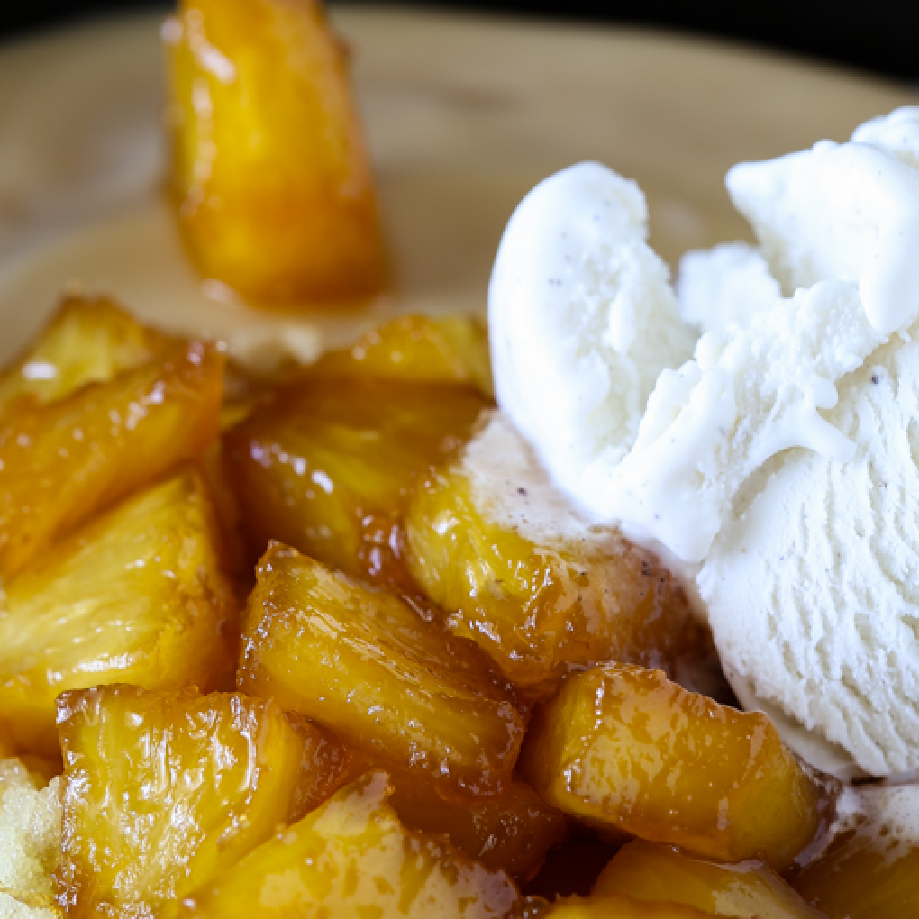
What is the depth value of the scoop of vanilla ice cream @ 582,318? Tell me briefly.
About 20.2 centimeters.
